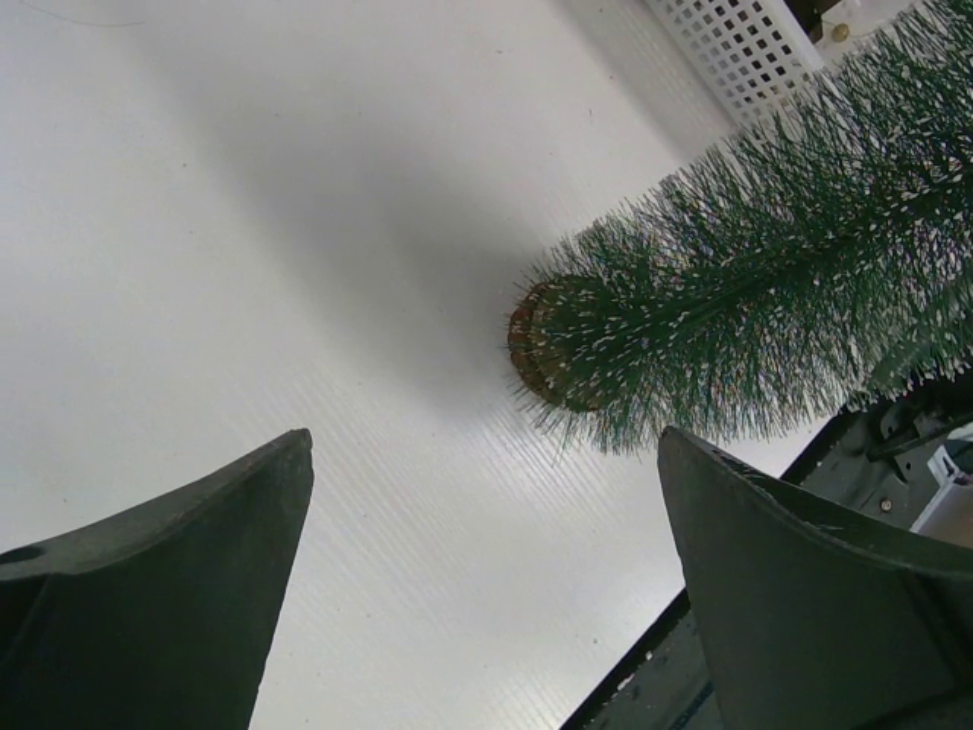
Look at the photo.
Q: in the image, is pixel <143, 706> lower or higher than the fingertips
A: In the image, pixel <143, 706> appears lower than the fingertips.
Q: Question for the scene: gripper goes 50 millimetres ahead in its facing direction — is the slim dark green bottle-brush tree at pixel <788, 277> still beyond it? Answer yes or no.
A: Yes.
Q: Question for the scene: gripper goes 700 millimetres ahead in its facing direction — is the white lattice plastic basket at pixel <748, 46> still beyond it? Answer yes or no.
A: No.
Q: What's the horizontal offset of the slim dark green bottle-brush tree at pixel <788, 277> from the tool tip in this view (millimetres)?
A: The arm's lateral step to align the jaws with the slim dark green bottle-brush tree at pixel <788, 277> is 108 millimetres to the right.
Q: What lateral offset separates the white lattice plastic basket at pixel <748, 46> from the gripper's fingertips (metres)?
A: The lateral offset of the white lattice plastic basket at pixel <748, 46> from the gripper fingertips is 0.165 metres to the right.
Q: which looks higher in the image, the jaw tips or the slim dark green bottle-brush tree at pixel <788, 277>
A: The slim dark green bottle-brush tree at pixel <788, 277> is higher in the image.
